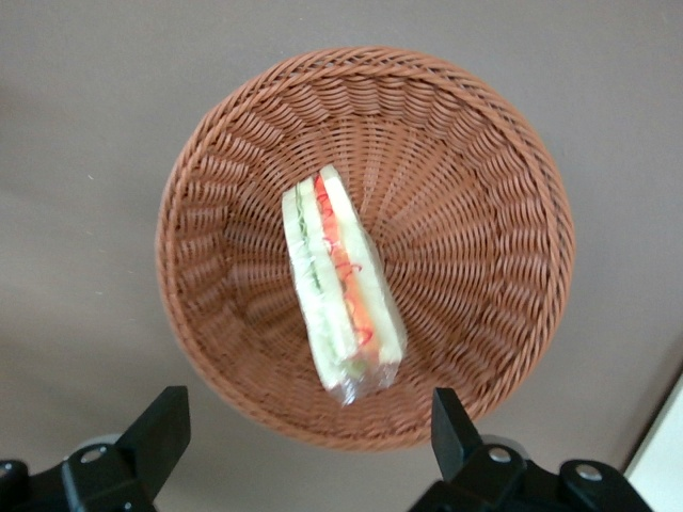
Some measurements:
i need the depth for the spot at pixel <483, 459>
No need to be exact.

approx. 10 cm

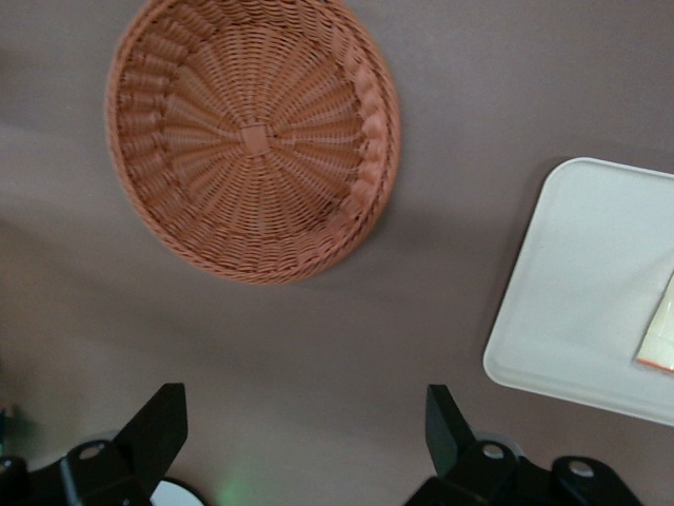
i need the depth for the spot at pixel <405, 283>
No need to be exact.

approx. 47 cm

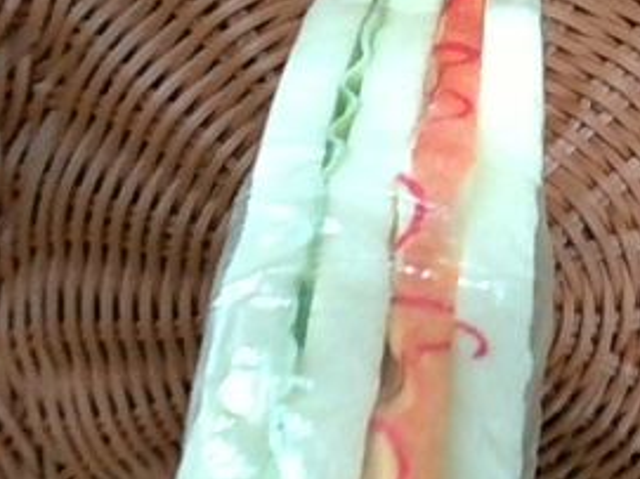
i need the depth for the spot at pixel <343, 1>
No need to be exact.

approx. 19 cm

